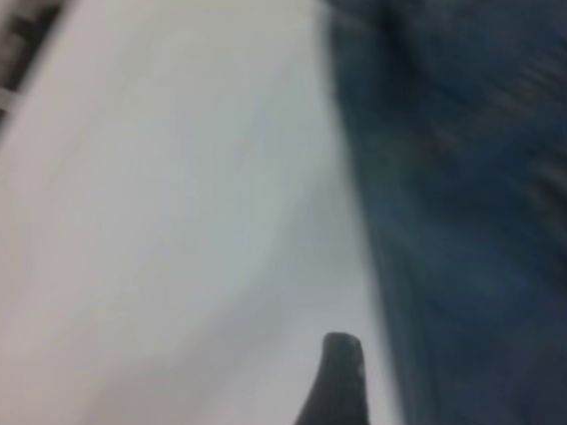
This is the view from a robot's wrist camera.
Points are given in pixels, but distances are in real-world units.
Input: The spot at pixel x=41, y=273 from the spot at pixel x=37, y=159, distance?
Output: 14.5 centimeters.
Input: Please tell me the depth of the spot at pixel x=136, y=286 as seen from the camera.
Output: 45.4 centimeters.
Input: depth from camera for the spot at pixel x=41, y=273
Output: 57.8 centimeters.
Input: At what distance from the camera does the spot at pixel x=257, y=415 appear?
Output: 33.2 centimeters.
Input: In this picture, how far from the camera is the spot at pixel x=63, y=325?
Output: 52.0 centimeters.
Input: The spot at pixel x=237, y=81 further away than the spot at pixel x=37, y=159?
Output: No.
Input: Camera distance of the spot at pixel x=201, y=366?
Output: 37.7 centimeters.
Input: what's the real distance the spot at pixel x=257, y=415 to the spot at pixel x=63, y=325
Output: 25.5 centimeters.
